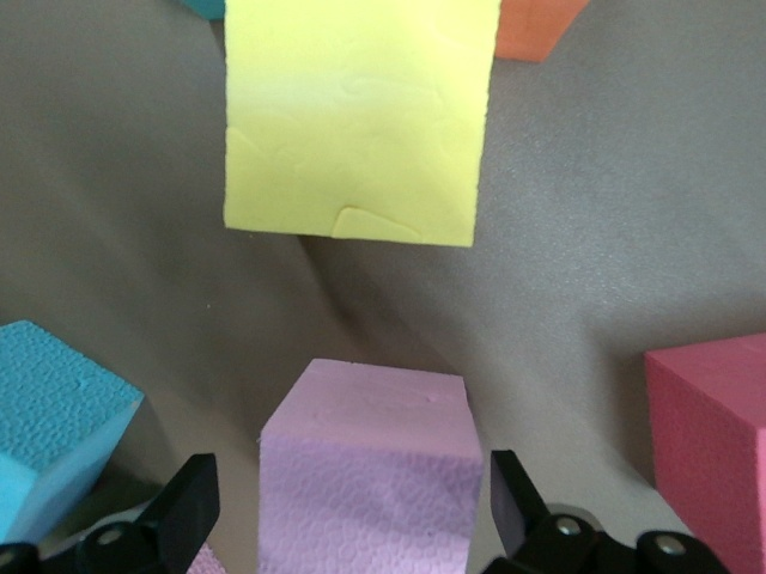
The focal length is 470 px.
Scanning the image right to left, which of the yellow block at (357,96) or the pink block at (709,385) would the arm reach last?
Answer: The yellow block
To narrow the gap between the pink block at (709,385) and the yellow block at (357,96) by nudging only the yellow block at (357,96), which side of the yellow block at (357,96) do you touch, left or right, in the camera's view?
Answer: Left
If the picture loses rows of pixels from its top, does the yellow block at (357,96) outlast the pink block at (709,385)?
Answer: No
